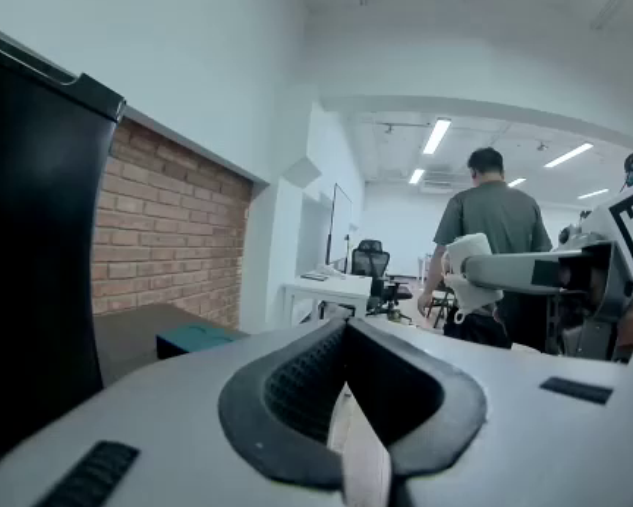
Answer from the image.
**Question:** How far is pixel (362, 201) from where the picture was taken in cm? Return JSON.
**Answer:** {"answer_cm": 514.0}

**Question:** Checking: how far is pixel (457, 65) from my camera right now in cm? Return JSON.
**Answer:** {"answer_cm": 106.5}

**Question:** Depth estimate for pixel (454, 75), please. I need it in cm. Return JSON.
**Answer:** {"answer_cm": 108.5}

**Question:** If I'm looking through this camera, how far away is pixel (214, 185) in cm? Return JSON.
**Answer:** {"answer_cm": 109.6}

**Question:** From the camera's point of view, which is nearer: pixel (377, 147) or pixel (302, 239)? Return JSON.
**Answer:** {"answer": "pixel (302, 239)"}

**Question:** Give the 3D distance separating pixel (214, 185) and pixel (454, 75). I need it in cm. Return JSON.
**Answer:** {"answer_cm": 179.9}

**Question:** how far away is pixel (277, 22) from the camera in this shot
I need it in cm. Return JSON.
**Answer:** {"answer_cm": 96.4}

